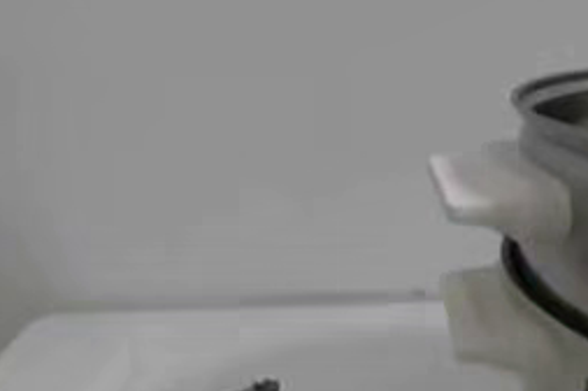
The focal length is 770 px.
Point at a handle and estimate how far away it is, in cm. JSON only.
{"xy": [498, 194], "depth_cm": 28.2}
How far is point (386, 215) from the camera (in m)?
0.65
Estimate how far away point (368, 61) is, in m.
0.61
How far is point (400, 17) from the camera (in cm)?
60.5
